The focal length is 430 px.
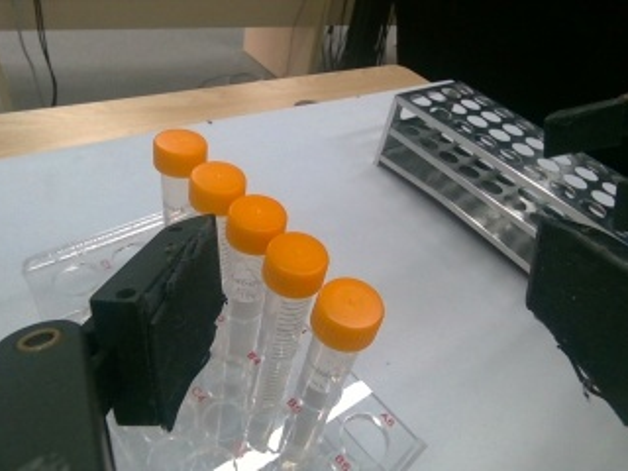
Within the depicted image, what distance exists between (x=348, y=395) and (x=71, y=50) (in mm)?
2346

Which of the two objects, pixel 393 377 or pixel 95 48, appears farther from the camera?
pixel 95 48

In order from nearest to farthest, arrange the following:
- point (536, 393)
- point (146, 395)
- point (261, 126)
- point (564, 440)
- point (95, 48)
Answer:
point (146, 395)
point (564, 440)
point (536, 393)
point (261, 126)
point (95, 48)

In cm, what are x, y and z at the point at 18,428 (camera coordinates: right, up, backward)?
(-3.2, -2.1, -4.7)

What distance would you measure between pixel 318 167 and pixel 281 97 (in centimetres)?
17.9

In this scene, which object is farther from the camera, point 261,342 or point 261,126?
point 261,126

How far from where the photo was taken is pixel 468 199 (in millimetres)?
359

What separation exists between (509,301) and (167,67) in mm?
2116

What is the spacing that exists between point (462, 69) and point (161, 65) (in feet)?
4.708

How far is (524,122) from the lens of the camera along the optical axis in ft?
1.240

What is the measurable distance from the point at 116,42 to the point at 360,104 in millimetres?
2103

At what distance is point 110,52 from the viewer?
205.8 centimetres

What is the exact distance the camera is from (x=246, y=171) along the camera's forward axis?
1.212 feet

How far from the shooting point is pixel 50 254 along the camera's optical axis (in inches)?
7.05

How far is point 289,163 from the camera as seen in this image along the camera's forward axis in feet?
1.285

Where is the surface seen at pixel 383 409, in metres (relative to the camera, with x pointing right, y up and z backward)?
(0.026, -0.066, -0.159)

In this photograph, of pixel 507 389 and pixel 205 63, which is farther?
pixel 205 63

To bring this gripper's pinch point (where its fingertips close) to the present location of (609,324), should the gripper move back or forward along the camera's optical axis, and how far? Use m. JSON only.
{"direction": "back", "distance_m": 0.037}

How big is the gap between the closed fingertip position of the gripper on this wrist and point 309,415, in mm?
78

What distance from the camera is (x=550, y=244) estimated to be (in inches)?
3.55

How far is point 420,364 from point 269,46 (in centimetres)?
214.5

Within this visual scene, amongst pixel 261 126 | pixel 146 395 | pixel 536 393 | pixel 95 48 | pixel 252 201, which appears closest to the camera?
pixel 146 395

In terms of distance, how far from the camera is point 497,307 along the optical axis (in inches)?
12.06

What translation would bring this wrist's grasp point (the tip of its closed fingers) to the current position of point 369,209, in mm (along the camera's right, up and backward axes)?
(34, 25, -252)

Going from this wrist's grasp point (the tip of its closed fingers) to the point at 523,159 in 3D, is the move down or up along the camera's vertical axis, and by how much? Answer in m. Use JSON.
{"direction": "up", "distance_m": 0.061}

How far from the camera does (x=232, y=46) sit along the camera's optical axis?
94.55 inches

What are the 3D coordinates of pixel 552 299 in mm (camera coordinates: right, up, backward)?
(52, -14, -90)
